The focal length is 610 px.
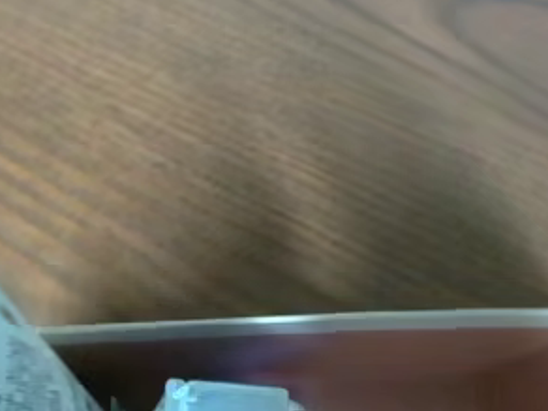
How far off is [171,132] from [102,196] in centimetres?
4.6

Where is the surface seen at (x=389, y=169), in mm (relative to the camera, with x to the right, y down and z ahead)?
(53, -16, 297)

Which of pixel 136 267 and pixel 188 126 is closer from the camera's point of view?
pixel 136 267

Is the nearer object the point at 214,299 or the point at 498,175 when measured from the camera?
the point at 214,299

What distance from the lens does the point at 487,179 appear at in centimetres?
30.4

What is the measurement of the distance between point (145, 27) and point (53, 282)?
5.55 inches

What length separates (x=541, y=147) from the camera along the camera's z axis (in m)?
0.318

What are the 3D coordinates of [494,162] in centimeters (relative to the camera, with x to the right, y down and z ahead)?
(10.6, -2.0, 30.9)

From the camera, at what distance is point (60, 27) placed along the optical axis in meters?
0.300

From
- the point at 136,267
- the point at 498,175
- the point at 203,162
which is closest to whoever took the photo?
the point at 136,267

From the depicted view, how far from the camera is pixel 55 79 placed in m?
0.287

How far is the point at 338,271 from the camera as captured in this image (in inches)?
10.61

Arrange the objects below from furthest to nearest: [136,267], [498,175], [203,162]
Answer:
[498,175]
[203,162]
[136,267]

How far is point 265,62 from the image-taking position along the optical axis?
312mm

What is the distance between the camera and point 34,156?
0.876 feet

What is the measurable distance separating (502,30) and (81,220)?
9.69 inches

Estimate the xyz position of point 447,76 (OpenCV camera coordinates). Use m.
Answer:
(0.088, -0.066, 0.328)

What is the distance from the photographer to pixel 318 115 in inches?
11.94

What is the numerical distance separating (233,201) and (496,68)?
6.39 inches

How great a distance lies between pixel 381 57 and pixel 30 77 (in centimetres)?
17.7

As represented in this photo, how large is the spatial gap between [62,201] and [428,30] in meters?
0.212

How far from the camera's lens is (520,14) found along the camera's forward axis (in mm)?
356

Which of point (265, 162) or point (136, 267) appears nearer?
point (136, 267)
